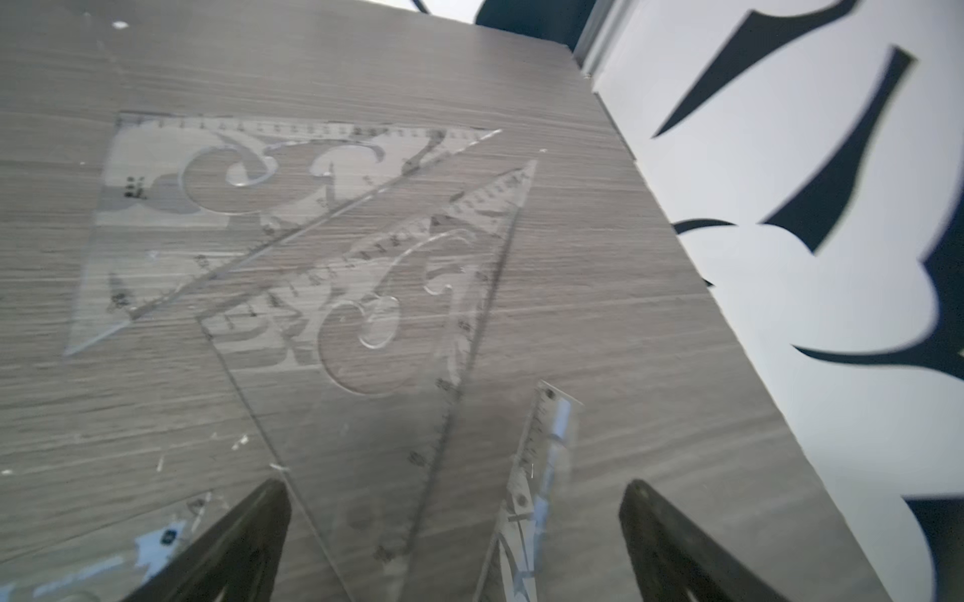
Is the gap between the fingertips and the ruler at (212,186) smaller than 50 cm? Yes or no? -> Yes
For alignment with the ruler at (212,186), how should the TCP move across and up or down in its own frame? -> Left 14.1 cm, then up 5.9 cm
